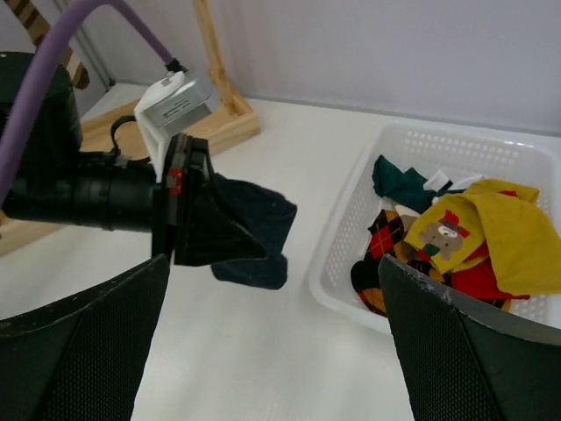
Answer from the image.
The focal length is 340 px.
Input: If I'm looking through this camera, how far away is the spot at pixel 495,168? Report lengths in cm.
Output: 54.0
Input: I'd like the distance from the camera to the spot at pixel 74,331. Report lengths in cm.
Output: 8.0
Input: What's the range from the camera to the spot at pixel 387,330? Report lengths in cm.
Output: 36.8
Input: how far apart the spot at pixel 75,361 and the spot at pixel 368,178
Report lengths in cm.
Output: 50.9
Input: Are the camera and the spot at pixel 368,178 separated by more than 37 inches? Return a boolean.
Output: False
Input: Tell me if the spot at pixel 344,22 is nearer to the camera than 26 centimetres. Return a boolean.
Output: False
